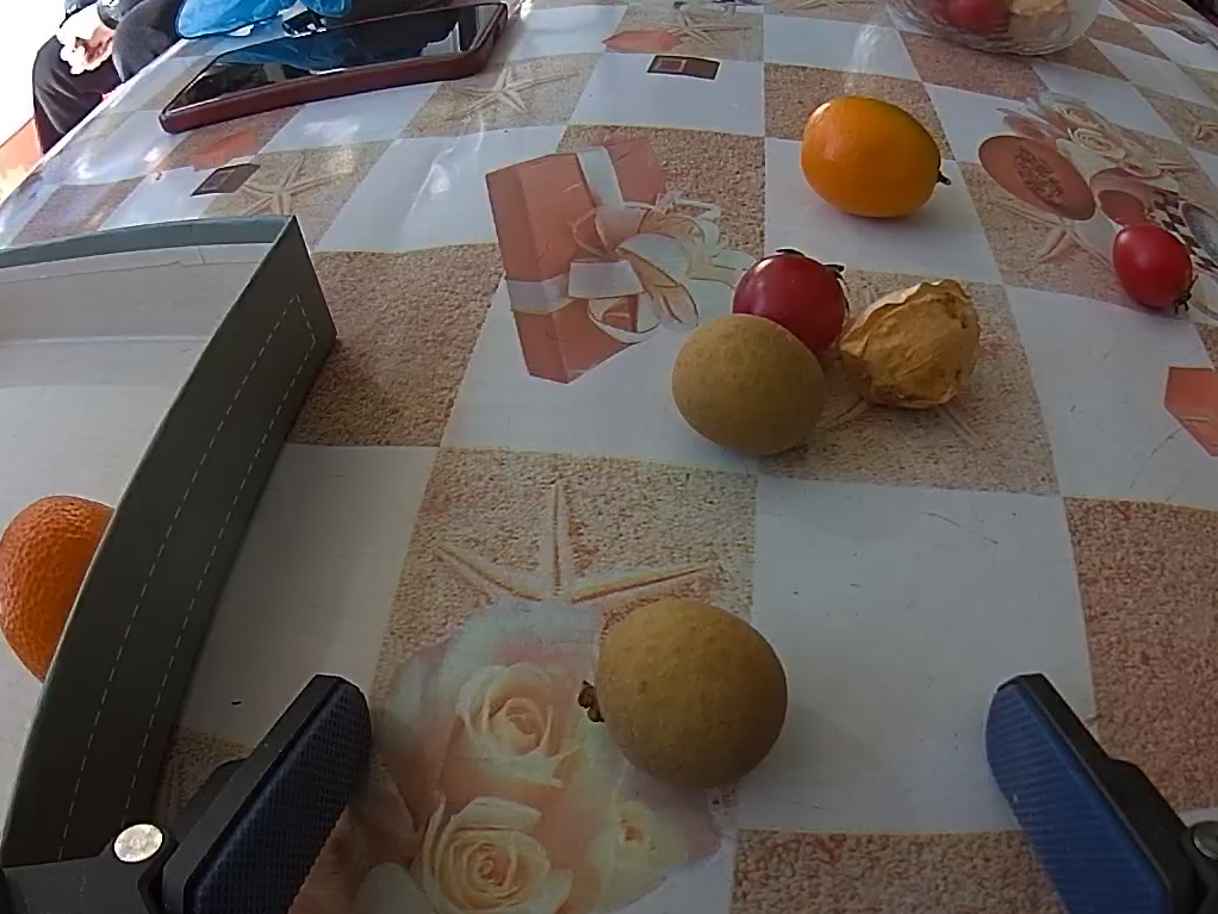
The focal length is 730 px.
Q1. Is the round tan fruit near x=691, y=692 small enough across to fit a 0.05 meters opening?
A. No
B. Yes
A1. B.

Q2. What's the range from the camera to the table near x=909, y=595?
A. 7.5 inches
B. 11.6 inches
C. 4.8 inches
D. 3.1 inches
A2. C.

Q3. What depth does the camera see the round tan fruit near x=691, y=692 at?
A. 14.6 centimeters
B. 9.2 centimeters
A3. B.

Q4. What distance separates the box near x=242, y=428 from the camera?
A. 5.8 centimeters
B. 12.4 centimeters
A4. B.

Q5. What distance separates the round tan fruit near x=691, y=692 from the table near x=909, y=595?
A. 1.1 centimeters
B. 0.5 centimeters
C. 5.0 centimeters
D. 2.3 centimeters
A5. C.

